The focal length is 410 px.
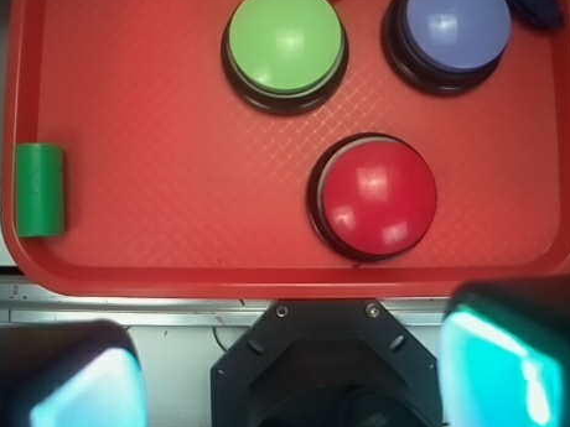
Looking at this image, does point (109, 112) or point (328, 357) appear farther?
point (109, 112)

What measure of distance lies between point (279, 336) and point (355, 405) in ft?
0.274

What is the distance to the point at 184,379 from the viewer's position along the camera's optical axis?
0.287 m

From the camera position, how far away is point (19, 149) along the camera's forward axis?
0.262 m

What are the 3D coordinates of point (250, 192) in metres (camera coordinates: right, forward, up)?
(-0.024, 0.285, 0.015)

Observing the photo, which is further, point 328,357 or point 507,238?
point 507,238

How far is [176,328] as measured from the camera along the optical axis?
0.288 meters

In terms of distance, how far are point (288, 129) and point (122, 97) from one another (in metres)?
0.120

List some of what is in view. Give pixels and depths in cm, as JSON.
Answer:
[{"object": "red button", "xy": [377, 197], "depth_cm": 24.5}, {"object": "tray", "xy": [144, 81], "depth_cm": 28.6}]

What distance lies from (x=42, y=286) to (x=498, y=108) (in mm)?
340

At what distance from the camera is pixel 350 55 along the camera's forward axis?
285mm

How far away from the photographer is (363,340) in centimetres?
26.7

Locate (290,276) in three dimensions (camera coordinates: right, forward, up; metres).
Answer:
(0.004, 0.277, -0.043)

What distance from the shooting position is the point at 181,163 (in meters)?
0.285

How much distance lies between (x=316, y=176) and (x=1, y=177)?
210 millimetres

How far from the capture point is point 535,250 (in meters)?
0.285

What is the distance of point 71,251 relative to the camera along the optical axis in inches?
11.22
